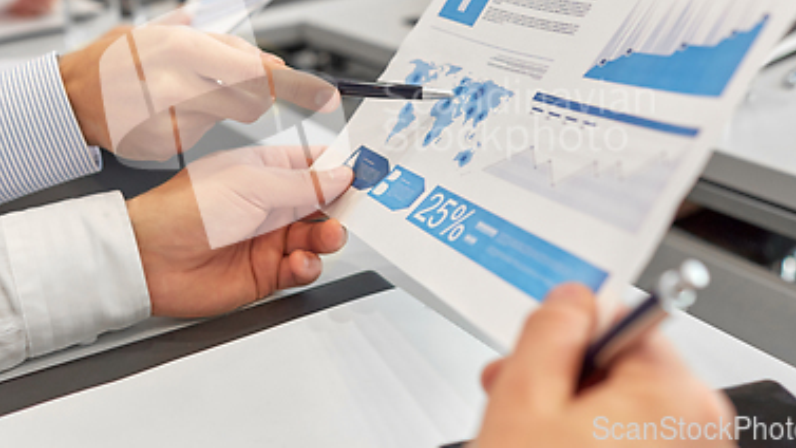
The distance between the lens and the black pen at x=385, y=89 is 648 mm.
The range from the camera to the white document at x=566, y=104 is 570 mm.
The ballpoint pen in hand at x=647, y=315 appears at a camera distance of 435 mm.
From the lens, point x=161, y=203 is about 644 mm away.
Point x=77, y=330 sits 618 mm from the camera.
